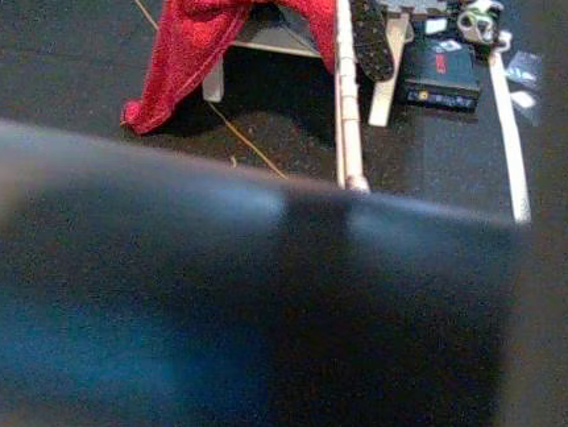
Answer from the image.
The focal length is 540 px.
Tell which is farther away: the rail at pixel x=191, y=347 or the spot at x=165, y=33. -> the spot at x=165, y=33
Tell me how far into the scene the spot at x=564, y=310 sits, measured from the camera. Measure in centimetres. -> about 6.3 centimetres
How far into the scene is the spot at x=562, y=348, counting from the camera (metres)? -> about 0.062 metres
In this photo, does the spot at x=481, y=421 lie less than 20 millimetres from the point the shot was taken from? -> nope
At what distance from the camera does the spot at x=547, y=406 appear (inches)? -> about 2.4 inches
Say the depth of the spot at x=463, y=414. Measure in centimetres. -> about 5.9 centimetres
